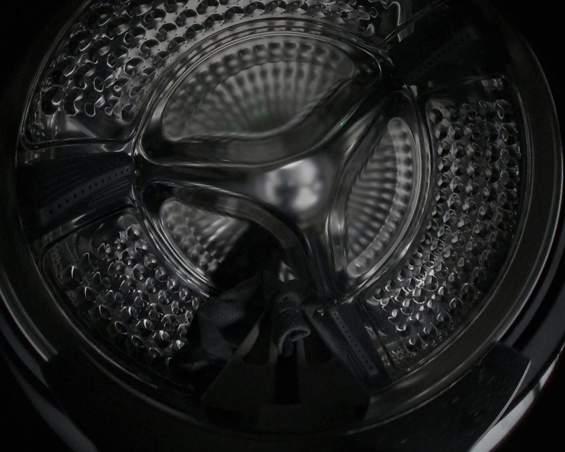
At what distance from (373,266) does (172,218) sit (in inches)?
15.16

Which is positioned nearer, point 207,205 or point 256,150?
point 256,150

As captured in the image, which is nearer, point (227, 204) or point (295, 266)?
point (227, 204)

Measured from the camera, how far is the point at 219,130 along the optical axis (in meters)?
0.17

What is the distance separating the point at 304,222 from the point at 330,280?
0.14 meters

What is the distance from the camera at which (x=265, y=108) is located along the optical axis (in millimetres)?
163

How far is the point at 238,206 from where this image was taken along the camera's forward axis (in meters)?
0.20

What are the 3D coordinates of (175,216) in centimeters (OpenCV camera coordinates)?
(-17.1, -1.5, 21.6)

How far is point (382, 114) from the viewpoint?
0.17m

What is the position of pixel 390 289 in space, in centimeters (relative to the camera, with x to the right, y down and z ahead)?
(20.5, 12.0, 23.8)

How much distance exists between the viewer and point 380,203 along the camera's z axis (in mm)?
241

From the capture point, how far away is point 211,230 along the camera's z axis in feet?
0.74

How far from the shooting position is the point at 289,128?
0.16 metres

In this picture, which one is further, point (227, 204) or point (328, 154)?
point (227, 204)

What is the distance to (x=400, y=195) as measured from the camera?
0.24 metres

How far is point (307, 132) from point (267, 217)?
0.376ft

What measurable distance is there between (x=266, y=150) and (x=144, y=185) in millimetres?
201
